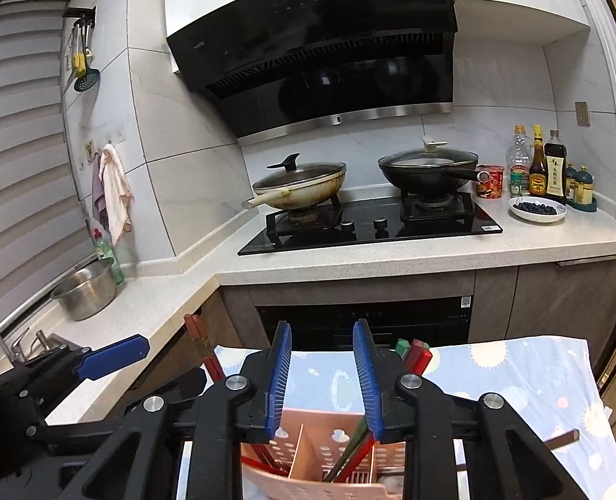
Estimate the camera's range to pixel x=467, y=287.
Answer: 57.8 centimeters.
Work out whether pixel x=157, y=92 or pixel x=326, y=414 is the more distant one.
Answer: Pixel x=157, y=92.
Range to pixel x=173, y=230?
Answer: 77.8 centimeters.
